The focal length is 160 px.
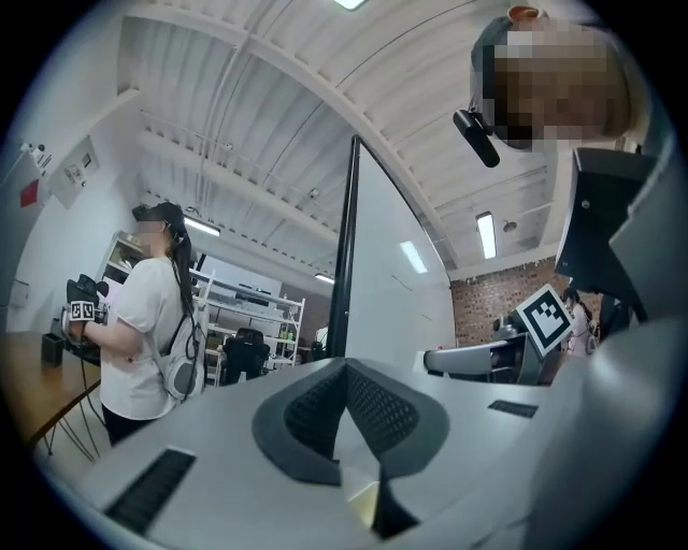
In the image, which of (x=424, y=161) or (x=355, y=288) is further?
(x=424, y=161)

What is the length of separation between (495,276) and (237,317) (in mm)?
7064

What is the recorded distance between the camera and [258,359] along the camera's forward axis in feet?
6.681

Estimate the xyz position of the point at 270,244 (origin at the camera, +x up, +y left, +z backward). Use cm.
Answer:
(75.2, 190.2, -397.1)

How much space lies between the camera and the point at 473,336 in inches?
116.69

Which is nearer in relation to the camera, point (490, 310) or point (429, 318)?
point (429, 318)

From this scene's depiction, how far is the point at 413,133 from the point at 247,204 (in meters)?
2.856

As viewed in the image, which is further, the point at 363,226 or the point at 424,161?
the point at 424,161

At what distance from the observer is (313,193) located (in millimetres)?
2326

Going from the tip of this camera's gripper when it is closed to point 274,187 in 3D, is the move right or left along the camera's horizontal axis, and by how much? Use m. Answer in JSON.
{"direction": "left", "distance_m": 1.092}

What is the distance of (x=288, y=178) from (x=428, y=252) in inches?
87.64

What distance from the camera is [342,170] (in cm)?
197.0

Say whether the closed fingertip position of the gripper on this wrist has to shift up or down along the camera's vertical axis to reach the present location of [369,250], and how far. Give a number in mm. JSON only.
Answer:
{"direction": "up", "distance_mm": 96}

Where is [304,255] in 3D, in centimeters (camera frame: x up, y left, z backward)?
(50.7, 108.8, -442.4)

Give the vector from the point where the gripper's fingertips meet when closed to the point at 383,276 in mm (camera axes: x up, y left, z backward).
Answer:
(47, -71, -214)

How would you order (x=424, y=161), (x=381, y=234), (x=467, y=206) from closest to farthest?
(x=381, y=234) < (x=424, y=161) < (x=467, y=206)

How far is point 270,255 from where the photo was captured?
420.8 cm

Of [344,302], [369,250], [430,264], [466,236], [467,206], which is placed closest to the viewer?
[344,302]

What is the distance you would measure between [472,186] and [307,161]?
2.348 meters

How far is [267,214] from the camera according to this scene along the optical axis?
2.903 metres

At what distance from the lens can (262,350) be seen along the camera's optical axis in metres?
2.110

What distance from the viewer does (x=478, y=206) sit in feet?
7.043

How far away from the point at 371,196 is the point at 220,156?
2.683 meters

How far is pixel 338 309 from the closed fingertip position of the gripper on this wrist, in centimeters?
9.8

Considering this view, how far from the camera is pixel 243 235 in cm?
366.2

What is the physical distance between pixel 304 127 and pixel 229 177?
4.475ft

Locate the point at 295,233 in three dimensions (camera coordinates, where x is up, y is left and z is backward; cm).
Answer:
(88.8, 109.1, -349.6)
